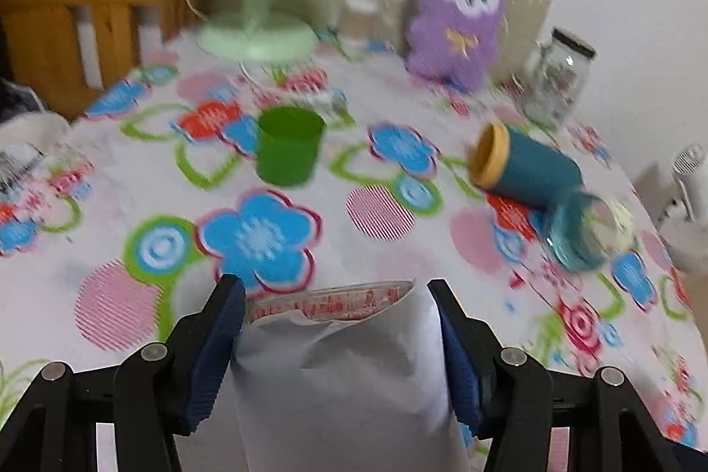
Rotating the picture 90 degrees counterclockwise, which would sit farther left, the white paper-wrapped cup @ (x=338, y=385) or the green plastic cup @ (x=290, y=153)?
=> the green plastic cup
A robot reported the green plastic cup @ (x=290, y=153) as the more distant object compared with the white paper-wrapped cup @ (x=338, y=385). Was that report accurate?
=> yes
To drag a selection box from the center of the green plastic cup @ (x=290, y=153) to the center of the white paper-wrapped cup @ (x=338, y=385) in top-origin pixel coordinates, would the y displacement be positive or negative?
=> positive
